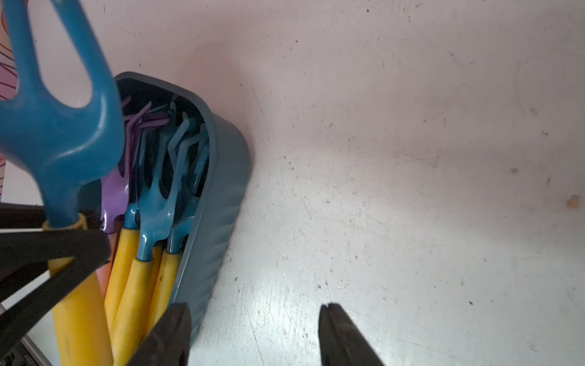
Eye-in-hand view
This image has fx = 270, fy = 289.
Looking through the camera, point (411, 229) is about 0.18m away.
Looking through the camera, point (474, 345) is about 0.17m away.
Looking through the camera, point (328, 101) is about 0.21m away.
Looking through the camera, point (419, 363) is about 0.18m away.
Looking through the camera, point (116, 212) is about 0.23m away.
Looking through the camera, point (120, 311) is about 0.22m away.
